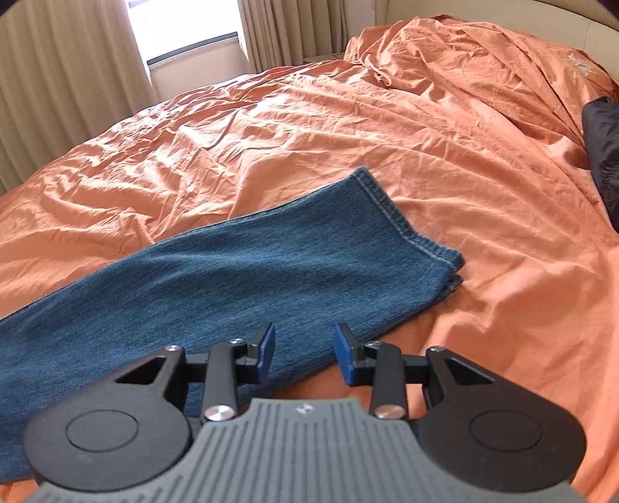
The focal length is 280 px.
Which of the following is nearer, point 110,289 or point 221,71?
point 110,289

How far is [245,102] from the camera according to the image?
64.9 cm

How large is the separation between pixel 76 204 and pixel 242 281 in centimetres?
46.8

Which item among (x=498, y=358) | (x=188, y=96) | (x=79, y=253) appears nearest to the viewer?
(x=498, y=358)

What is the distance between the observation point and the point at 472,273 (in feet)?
0.758

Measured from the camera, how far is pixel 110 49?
36.52 inches

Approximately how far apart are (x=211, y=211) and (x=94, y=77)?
4.872ft

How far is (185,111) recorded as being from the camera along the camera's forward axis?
66.8cm

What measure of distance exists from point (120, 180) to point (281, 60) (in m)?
1.404

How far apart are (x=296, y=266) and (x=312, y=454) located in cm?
21.2

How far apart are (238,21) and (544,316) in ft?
5.766

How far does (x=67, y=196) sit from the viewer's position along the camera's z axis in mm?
480

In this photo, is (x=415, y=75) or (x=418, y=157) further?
(x=415, y=75)

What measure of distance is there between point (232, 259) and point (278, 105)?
452 millimetres

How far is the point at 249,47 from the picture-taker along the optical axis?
50.30 inches

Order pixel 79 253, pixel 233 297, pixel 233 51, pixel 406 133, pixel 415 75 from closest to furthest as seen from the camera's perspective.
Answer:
pixel 233 297, pixel 79 253, pixel 406 133, pixel 415 75, pixel 233 51

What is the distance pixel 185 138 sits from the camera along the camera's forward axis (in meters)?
0.495

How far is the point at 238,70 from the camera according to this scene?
144.9cm

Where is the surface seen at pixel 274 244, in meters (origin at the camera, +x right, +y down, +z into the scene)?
(-0.031, -0.014, 0.288)

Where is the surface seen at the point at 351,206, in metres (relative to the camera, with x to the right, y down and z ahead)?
(0.048, -0.054, 0.292)

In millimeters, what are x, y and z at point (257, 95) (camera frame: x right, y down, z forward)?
(-127, -439, 685)

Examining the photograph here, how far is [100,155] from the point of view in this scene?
0.607 m

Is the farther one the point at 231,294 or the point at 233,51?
the point at 233,51
